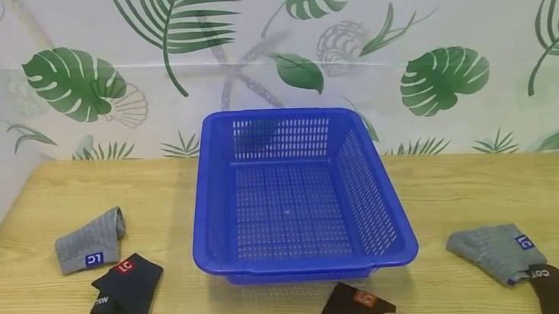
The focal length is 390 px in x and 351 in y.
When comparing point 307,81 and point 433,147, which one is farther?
point 433,147

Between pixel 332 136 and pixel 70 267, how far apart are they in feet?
1.558

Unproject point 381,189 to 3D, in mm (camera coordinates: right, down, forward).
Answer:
(141, 51, 551)

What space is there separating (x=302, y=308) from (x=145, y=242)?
256mm

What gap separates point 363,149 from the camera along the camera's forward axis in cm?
62.6

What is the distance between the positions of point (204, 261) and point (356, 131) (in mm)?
350

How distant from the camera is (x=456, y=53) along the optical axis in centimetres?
63.1

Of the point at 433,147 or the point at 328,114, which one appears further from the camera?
the point at 433,147

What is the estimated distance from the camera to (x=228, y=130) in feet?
2.280

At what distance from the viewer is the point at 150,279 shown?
1.673 feet

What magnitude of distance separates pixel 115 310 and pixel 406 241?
365 mm

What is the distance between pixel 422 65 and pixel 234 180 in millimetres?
376

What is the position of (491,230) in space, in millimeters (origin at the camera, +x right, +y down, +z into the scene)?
(319, 123, 598)

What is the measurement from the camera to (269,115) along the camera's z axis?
2.275 ft

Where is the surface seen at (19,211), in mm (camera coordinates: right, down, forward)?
(-423, 99, 626)

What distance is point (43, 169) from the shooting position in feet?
2.333

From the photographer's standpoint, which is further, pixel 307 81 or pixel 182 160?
pixel 182 160

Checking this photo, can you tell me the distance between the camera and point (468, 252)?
0.568 metres

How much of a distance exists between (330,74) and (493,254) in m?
0.382

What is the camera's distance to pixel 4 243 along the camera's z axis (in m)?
0.574

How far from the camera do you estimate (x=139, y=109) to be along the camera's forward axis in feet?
2.187
